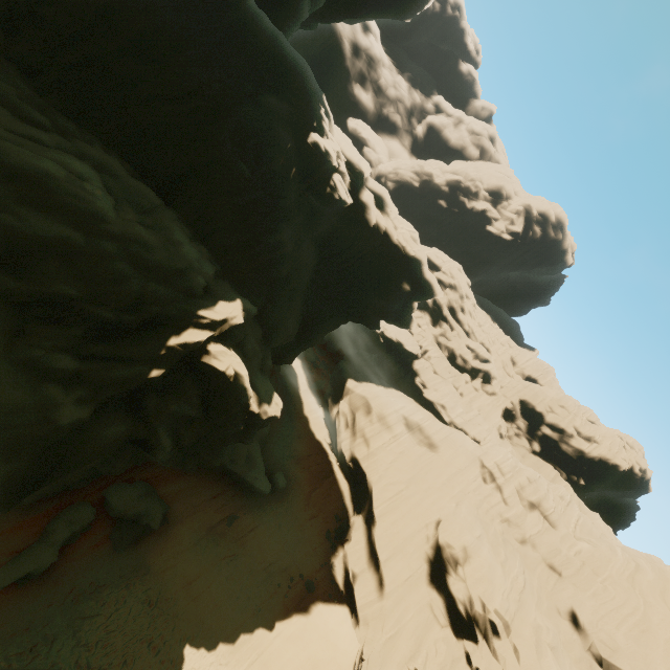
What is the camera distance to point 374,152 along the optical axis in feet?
225

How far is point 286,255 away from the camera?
779 inches

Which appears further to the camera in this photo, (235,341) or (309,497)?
(309,497)

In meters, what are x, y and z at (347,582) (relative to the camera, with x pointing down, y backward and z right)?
(18.62, -25.19, 0.91)

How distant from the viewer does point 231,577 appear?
66.3 ft

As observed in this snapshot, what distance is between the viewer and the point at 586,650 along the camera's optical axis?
69.6ft

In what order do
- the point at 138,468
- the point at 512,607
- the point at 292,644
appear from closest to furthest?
1. the point at 138,468
2. the point at 292,644
3. the point at 512,607

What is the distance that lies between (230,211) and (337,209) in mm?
7075

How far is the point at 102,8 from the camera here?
12570 millimetres

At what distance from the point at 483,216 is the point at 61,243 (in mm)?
69714

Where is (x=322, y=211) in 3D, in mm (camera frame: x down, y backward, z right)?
(-7699, -20969, -754)

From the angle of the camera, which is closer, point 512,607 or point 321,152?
point 321,152

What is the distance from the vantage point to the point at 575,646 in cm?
2116

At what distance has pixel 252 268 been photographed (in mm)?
18609

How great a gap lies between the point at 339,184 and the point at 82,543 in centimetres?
2219

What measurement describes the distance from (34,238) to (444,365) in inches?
1621

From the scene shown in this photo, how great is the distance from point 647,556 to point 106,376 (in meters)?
42.5

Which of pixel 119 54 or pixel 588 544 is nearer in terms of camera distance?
pixel 119 54

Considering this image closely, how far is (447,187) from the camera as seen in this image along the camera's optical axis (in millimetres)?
66625

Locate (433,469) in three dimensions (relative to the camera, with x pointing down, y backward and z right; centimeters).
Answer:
(1227, -3055, 902)

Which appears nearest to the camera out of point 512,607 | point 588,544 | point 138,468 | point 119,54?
point 119,54

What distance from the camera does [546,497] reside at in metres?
29.7

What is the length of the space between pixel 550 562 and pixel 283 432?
23.6 m
